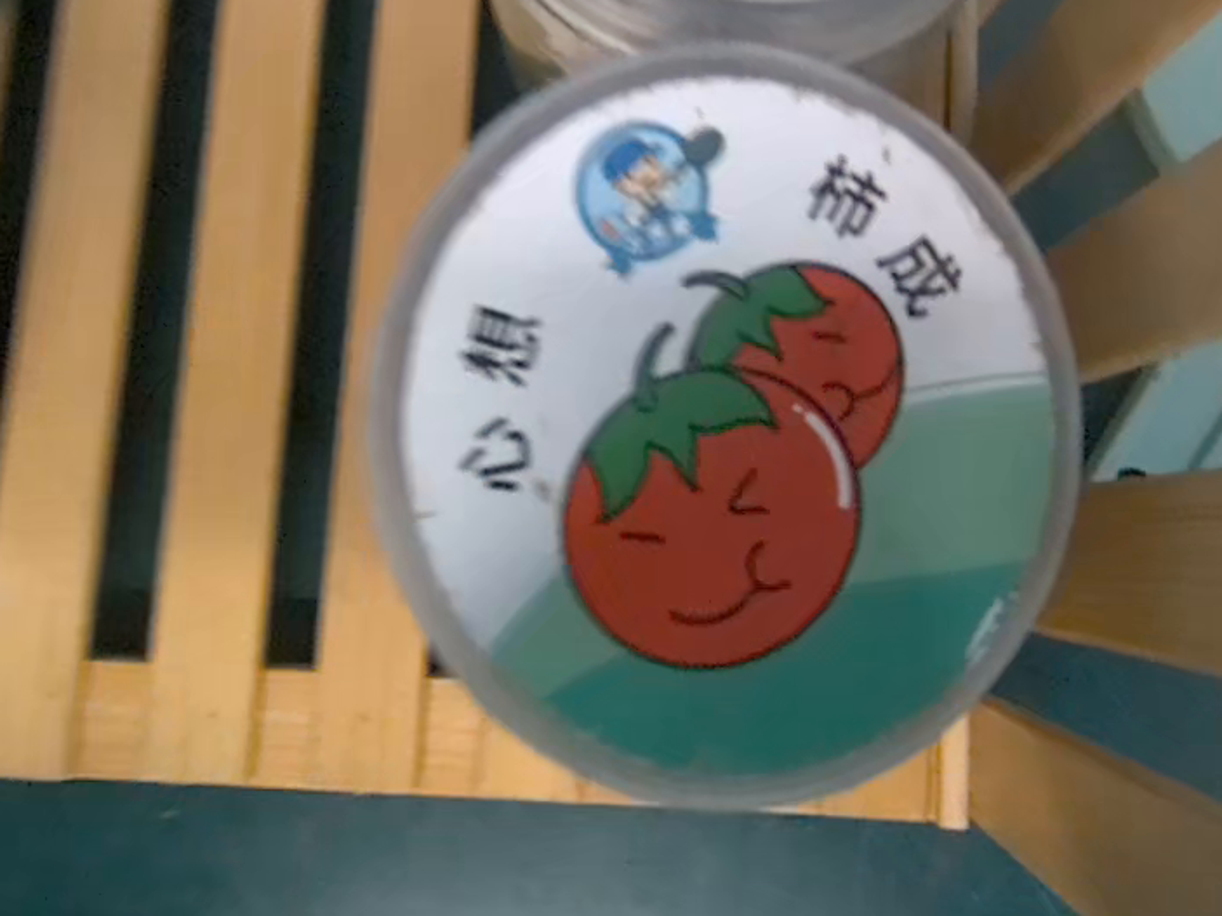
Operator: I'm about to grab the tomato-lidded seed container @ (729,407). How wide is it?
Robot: 8.2 centimeters
